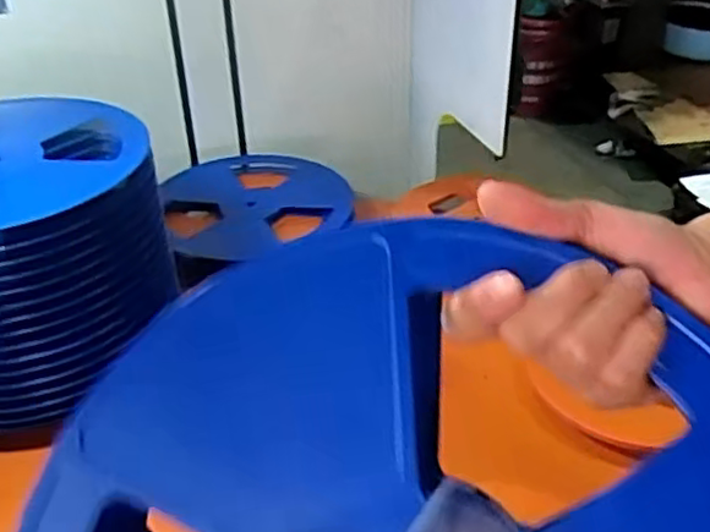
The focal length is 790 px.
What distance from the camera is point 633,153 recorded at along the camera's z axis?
254.3cm

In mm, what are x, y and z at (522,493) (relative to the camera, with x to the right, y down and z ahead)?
(182, 246, 849)

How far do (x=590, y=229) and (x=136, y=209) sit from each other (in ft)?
2.275

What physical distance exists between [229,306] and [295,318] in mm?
28

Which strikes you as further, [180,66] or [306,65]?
[306,65]

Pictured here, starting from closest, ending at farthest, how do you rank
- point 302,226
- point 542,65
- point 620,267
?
point 620,267, point 302,226, point 542,65

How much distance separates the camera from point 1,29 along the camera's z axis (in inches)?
48.68

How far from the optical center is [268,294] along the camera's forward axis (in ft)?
1.132

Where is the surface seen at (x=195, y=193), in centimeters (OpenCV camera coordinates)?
(-25.6, -11.9, 131.5)

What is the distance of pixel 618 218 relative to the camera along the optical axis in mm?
338

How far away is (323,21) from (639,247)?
4.119 feet

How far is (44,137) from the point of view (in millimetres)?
1004

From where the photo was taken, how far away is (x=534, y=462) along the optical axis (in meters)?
0.852

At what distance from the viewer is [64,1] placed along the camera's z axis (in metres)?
1.249

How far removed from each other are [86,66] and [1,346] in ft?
1.939

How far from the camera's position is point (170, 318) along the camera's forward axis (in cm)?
34.4

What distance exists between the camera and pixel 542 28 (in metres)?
2.681

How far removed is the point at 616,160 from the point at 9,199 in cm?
213.2

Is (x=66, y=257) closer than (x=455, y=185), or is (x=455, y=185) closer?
(x=66, y=257)

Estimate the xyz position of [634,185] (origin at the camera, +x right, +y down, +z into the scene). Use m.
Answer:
(0.935, -0.269, 2.533)

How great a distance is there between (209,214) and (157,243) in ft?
0.899

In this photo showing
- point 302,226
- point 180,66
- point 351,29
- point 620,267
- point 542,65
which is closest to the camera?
point 620,267

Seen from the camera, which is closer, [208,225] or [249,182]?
[208,225]
